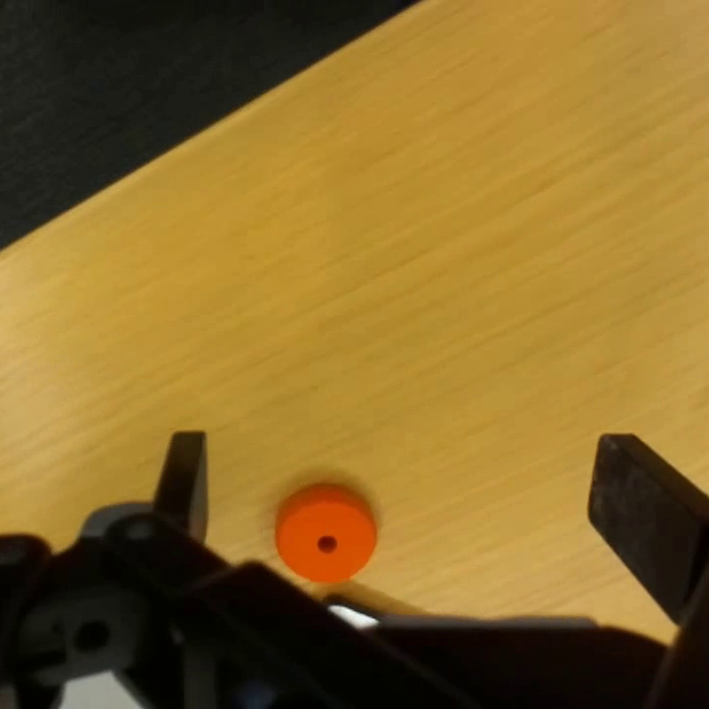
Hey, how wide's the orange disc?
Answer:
3.6 centimeters
